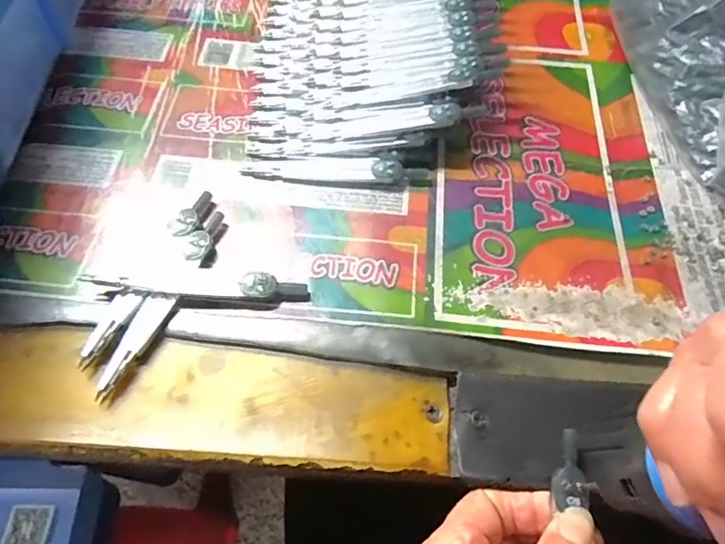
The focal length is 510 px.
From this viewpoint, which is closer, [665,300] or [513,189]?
[665,300]

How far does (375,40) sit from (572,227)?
0.580ft

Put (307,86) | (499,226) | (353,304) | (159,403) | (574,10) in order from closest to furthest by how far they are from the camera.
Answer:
(159,403), (353,304), (499,226), (307,86), (574,10)

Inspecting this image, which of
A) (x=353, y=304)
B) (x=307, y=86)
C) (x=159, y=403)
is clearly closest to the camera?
(x=159, y=403)

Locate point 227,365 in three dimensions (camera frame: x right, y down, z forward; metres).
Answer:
(-0.066, 0.046, 0.255)

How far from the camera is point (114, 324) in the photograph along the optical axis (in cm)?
25.7

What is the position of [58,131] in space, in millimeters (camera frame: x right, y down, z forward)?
(-189, -87, 323)

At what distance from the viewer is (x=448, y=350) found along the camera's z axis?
0.255 m

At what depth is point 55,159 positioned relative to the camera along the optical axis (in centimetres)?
31.3

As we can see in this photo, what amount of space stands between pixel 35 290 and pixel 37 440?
0.256ft

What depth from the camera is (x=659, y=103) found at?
34.2cm

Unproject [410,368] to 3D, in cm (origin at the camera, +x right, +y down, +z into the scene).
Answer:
(2.4, 4.8, 25.2)

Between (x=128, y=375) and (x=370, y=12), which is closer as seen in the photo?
(x=128, y=375)

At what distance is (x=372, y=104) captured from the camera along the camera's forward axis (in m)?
0.317

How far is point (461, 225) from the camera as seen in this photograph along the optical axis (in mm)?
298

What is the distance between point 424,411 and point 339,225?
0.380ft

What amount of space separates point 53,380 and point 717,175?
0.378 metres

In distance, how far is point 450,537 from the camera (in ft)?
0.652

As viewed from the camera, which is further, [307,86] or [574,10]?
[574,10]

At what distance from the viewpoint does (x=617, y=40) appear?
380 millimetres

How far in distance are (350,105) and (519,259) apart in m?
0.139

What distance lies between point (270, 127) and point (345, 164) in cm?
5.8

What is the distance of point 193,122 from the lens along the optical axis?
1.103 ft
